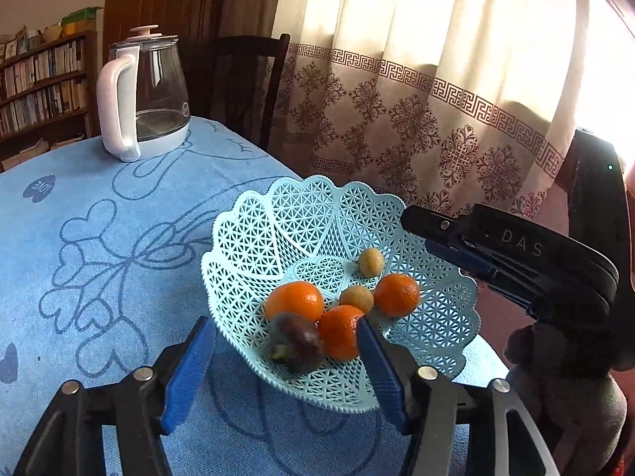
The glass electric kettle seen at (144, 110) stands 6.7 inches high.
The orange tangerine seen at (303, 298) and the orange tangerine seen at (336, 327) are 1.1 inches apart.
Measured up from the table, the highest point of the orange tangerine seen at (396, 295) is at 1.3 inches.
